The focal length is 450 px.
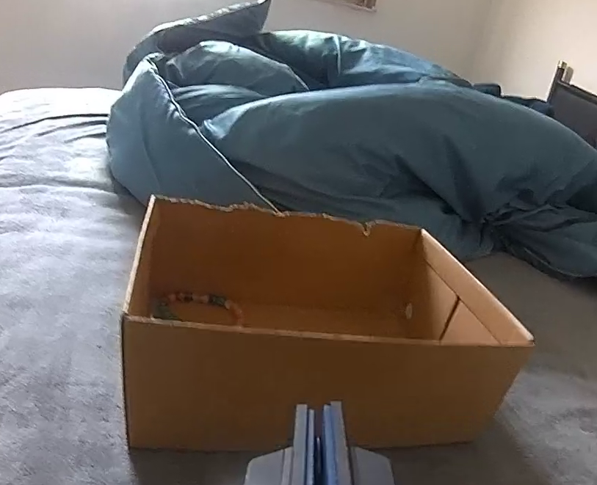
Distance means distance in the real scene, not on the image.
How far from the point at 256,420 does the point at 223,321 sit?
17.0cm

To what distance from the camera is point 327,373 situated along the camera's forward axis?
27.1 centimetres

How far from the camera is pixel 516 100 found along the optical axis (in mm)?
1104

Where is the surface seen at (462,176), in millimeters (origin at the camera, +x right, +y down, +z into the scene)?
(254, -109, 670)

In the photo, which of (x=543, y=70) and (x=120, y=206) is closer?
(x=120, y=206)

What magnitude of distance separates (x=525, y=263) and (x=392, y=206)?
1.185ft

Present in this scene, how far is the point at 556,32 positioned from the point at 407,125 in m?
1.58

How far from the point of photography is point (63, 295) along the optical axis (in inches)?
16.05

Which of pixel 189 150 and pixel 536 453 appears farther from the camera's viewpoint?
pixel 189 150

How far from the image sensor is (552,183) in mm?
743

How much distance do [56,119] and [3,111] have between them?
180 millimetres

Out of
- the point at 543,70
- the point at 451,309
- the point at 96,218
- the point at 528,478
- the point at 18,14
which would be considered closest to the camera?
the point at 528,478

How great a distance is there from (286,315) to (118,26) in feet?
5.43

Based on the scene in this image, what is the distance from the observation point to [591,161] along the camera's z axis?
2.517 ft

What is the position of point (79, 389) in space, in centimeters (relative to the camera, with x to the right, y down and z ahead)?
(-17.0, 10.7, 30.5)

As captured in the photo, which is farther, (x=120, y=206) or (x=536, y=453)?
(x=120, y=206)

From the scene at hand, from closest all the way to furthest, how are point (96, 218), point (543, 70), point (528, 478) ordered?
point (528, 478) → point (96, 218) → point (543, 70)

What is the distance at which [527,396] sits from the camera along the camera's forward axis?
1.376 feet

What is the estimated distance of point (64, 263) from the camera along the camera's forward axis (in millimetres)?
458

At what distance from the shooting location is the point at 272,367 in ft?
0.86

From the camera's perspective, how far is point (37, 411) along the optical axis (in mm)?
273

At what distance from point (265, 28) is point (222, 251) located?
5.465 feet

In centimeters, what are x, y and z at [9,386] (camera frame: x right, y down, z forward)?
(-22.4, 10.1, 28.4)
